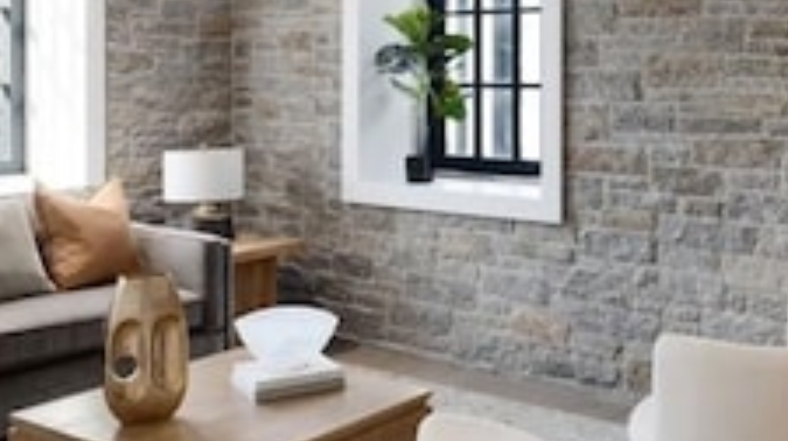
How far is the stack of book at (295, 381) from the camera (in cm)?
319.9
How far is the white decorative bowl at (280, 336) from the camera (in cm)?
325.6
